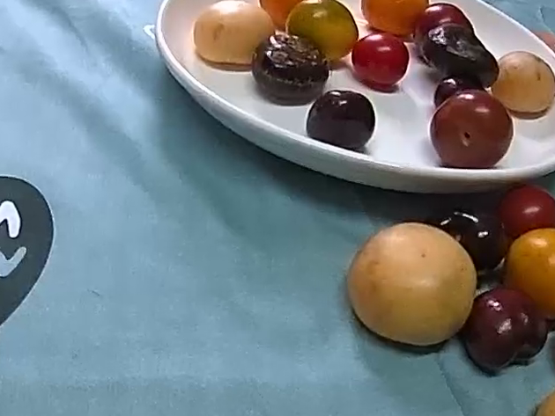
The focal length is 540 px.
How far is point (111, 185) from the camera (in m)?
0.219
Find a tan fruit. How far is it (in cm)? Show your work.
Location: (412, 280)
Opposite edges: (352, 262), (471, 305)
Span in the image = √((471 − 352)² + (305 − 262)²) = 127 px
Real span ≈ 4.4 cm
Distance = focal length × real span / span in the image = 540 × 4.4 / 127 = 18.7 cm
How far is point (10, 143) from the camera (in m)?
0.225
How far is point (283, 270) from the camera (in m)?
0.207
